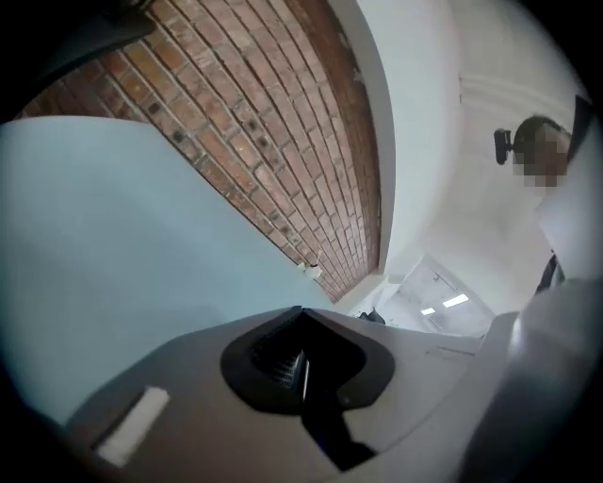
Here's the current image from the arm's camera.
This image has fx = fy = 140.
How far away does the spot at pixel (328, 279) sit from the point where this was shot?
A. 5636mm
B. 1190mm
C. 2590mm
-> B
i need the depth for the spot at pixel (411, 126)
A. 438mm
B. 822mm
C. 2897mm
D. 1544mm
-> A
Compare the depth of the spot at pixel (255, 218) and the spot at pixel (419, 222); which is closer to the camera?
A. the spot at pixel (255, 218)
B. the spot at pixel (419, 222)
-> A
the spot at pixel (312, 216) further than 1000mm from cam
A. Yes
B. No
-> B
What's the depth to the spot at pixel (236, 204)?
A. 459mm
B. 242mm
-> A
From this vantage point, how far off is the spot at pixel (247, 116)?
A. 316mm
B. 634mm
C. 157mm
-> A
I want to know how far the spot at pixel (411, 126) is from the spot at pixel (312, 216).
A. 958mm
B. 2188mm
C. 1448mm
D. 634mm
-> D
